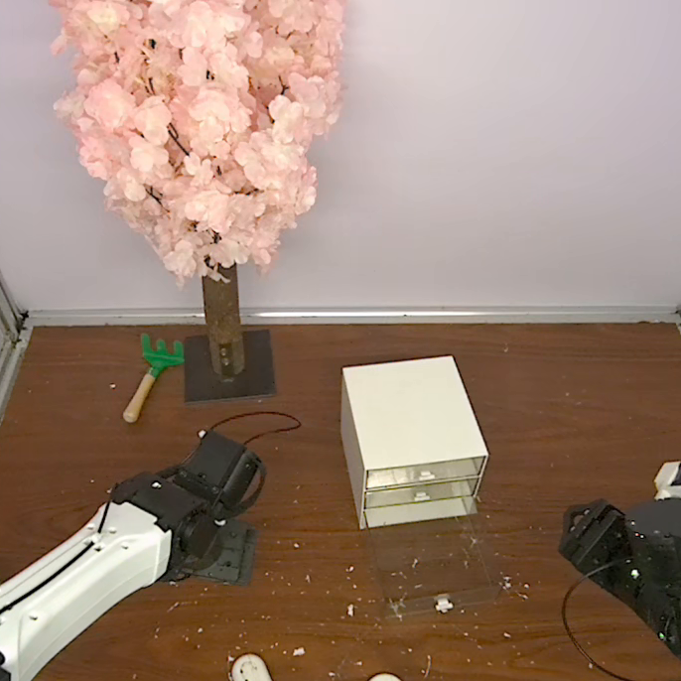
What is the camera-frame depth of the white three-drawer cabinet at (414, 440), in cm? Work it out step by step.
Real span ≈ 17.0 cm
Edge pixels: (347, 448), (480, 431)
Apparent span = sqrt((480 - 347)^2 + (448 - 431)^2) = 134 px
Focal length ≈ 720 px
Distance = focal length * real span / apparent span = 720 * 17.0 / 134 = 91.3 cm
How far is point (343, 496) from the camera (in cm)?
100.5
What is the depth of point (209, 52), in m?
0.672
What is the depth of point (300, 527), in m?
0.987
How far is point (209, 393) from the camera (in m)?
1.130
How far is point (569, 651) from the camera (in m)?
0.871
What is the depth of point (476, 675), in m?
0.856
